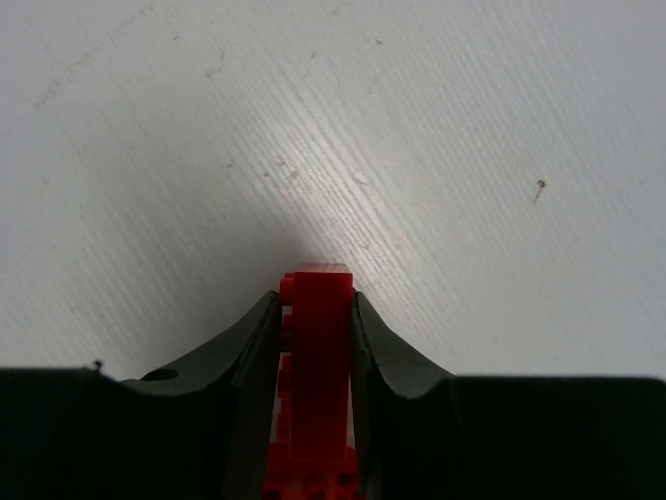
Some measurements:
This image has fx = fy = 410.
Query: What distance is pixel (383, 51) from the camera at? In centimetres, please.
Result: The distance from the camera to pixel (383, 51) is 16.0 cm.
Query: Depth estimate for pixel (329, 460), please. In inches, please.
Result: Along the camera's viewing axis, pixel (329, 460) is 5.3 in out.
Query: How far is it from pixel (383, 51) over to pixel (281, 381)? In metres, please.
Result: The estimated distance from pixel (281, 381) to pixel (383, 51) is 0.130 m.
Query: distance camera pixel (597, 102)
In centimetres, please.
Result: From the viewpoint of this photo, pixel (597, 102) is 17.0 cm away.
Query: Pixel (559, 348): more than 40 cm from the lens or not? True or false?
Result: false
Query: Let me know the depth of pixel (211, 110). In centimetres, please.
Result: Pixel (211, 110) appears at a camera distance of 15.4 cm.
